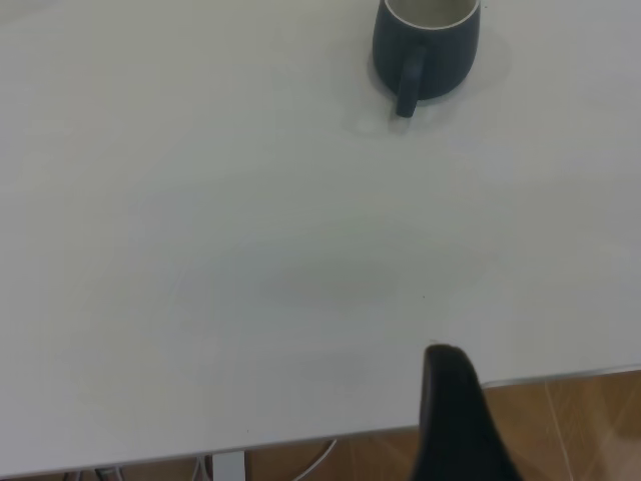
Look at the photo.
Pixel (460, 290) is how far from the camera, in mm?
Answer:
462 millimeters
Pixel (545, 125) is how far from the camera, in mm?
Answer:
520 millimeters
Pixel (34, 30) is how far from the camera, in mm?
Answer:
576 millimeters
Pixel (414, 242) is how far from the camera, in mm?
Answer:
479 millimeters
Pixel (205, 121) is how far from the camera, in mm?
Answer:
530 millimeters
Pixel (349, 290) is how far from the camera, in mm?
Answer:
464 millimeters
